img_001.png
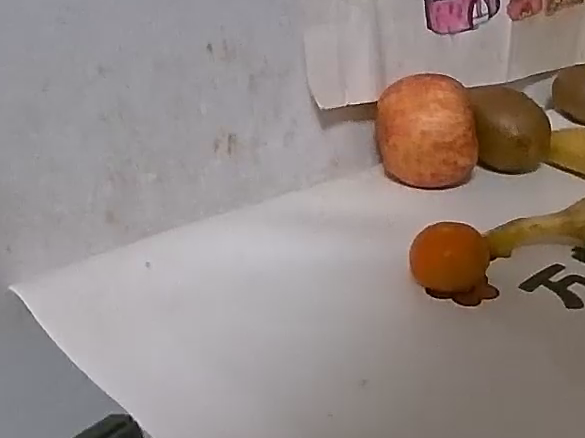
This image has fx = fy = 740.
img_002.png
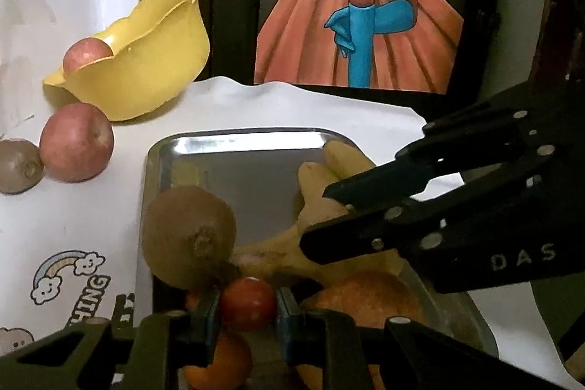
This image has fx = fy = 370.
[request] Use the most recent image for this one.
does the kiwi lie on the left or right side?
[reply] Left
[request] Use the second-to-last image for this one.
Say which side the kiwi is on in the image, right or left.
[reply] Right
